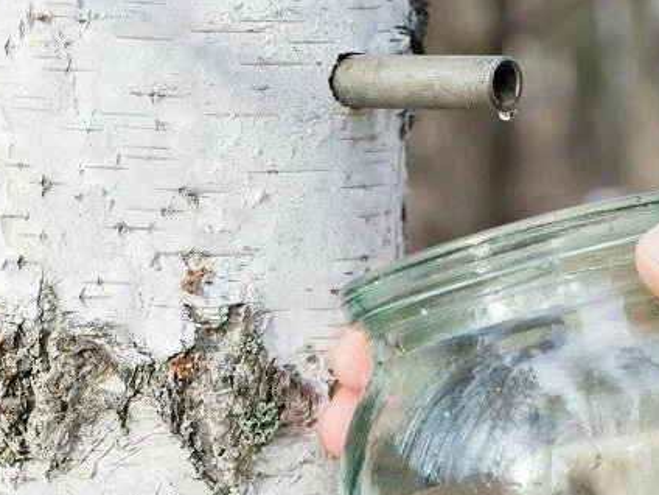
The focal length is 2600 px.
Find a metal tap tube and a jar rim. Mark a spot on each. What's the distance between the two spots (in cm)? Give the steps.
Metal tap tube: pixel (428, 81), depth ≈ 64.1 cm
Jar rim: pixel (495, 251), depth ≈ 64.9 cm
Difference in the image plane ≈ 4.4 cm
Depth difference = 64.9 − 64.1 = 0.8 cm
Straight-line distance = √(difference in the image plane² + depth difference²) = √(4.4² + 0.8²) = 4.5 cm
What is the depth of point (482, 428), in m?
0.65
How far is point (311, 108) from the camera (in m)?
0.66
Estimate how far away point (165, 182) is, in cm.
63.8
